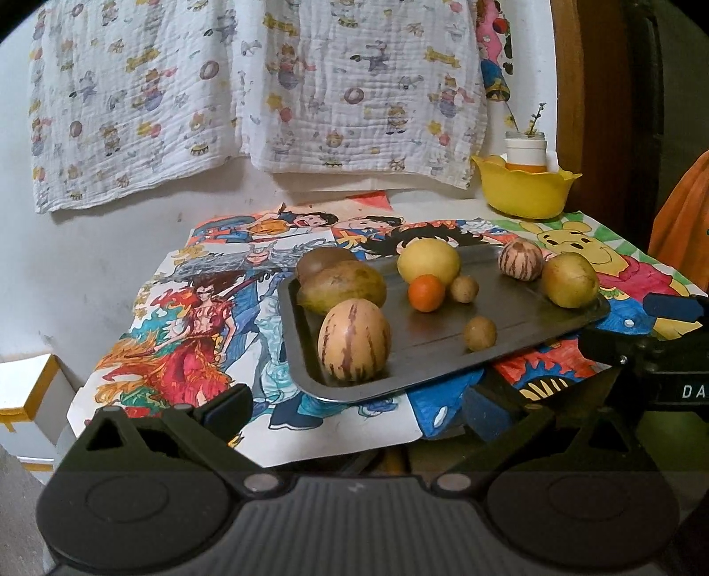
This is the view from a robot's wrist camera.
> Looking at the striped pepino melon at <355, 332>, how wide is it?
approx. 47 millimeters
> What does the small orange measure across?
approx. 34 millimeters
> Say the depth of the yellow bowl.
approx. 505 millimeters
